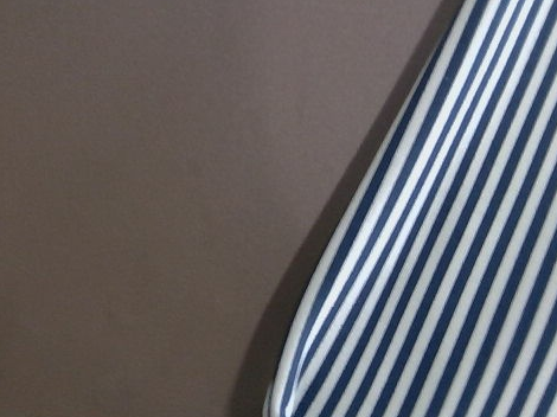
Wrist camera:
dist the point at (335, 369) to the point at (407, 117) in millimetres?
76 mm
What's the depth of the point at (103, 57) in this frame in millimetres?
157 mm
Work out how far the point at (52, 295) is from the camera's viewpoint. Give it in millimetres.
156 mm
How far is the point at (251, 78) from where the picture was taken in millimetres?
161 mm
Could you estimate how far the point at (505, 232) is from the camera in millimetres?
169 mm
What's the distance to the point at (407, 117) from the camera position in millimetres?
164 mm
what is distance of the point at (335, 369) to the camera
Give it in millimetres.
161 mm
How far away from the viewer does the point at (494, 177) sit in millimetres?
168 mm
